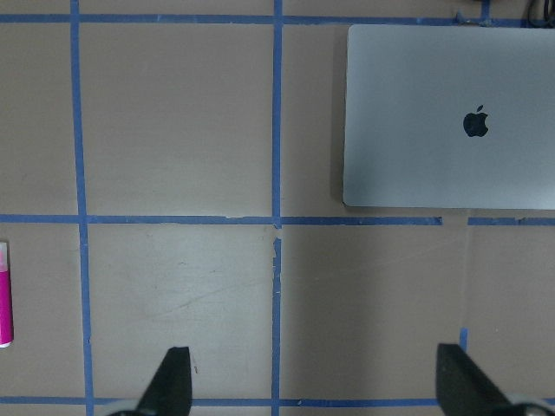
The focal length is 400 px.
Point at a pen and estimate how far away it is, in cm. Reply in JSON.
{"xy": [4, 294], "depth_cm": 49.3}
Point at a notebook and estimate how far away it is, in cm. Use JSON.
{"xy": [452, 120], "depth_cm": 47.6}
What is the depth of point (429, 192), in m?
0.485
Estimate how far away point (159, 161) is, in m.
0.484
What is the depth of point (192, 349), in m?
0.511
